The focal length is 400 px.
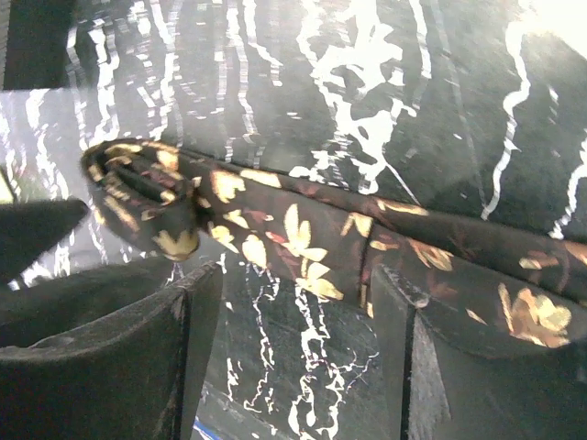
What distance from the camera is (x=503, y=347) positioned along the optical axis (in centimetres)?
6.6

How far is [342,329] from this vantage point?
0.236 m

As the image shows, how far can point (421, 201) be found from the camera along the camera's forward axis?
0.181 meters

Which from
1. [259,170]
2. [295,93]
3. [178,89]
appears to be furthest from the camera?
[178,89]

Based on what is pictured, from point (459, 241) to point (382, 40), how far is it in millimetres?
94

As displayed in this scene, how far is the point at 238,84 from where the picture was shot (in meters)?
0.228

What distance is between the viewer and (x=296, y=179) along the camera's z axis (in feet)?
0.723

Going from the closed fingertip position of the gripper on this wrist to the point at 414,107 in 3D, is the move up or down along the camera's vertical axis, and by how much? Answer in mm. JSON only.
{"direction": "up", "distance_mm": 68}

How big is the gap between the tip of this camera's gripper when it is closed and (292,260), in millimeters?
78

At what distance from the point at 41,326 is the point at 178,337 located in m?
0.073

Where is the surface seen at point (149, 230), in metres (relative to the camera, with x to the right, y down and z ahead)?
(-0.081, 0.006, 0.230)

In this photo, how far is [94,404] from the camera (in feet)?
0.218

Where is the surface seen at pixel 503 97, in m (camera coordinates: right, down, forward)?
(0.081, -0.047, 0.148)

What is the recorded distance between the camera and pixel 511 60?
0.469 ft

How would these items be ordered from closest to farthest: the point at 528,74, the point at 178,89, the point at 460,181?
1. the point at 528,74
2. the point at 460,181
3. the point at 178,89

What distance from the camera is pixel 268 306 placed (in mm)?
271

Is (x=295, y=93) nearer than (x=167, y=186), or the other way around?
(x=295, y=93)

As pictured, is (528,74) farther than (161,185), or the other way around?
(161,185)

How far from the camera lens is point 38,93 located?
0.378 meters

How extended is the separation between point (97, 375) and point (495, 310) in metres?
0.153

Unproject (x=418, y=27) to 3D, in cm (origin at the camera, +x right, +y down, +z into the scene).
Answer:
(5.1, -7.9, 15.9)

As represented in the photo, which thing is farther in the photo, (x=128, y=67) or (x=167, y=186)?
(x=128, y=67)

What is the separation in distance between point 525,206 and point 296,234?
111 millimetres

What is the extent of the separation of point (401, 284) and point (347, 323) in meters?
0.125

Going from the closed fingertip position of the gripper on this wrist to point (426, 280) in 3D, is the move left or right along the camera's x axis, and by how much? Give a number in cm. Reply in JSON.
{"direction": "right", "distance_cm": 6.1}

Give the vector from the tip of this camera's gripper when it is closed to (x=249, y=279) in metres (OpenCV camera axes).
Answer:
(-0.031, 0.021, 0.125)
